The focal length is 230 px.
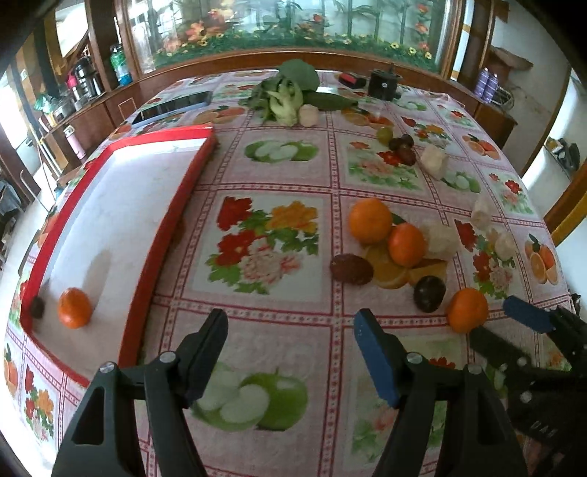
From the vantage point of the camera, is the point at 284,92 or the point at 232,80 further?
the point at 232,80

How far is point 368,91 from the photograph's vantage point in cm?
36.8

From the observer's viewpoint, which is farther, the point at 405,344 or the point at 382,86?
the point at 382,86

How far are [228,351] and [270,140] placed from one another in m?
0.24

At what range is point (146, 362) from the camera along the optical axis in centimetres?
12.9

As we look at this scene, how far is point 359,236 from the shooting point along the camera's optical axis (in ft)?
0.55

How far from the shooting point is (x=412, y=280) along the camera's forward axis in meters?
0.16

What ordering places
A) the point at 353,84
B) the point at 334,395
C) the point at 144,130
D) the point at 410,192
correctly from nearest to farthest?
the point at 334,395 → the point at 410,192 → the point at 144,130 → the point at 353,84

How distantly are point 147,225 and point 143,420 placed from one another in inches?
6.95

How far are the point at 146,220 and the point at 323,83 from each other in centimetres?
44.9

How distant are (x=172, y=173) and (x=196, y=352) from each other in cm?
22.7

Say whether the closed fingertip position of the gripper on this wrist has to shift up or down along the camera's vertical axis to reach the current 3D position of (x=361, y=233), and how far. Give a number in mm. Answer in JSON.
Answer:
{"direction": "up", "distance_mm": 50}

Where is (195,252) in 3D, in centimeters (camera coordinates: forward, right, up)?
(17.7, -7.9, 0.1)

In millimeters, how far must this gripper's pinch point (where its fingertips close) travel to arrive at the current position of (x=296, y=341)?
27

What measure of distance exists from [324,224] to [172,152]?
0.23 meters

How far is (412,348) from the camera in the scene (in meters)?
0.14

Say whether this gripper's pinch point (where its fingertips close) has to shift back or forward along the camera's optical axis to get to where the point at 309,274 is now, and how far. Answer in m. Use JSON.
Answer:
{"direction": "forward", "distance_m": 0.037}

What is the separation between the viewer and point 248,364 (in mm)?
134

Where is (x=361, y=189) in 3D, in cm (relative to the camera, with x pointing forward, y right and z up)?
(21.3, 7.2, 6.4)

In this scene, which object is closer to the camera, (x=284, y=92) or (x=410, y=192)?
(x=410, y=192)

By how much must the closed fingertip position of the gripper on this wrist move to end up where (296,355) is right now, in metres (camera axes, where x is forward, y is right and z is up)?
(0.007, 0.004, -0.033)

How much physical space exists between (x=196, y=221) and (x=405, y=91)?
55.8 cm

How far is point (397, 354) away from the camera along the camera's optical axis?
0.07m

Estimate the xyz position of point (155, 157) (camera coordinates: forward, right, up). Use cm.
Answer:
(24.9, -18.4, 13.0)

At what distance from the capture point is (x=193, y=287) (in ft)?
0.53

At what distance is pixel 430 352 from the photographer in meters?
0.13

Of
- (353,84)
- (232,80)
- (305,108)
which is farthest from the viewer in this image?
(232,80)
